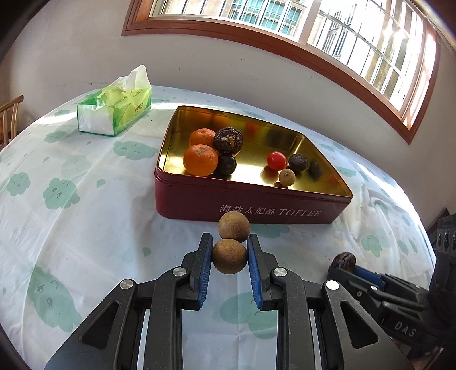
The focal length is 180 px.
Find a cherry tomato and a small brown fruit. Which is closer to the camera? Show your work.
Cherry tomato: pixel (276, 159), depth ≈ 25.1 cm
Small brown fruit: pixel (228, 252), depth ≈ 10.4 cm
Comparison: 10.4 < 25.1
Closer to the camera: small brown fruit
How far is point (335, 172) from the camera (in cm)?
22.5
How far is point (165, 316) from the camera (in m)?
0.050
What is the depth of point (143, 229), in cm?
13.9
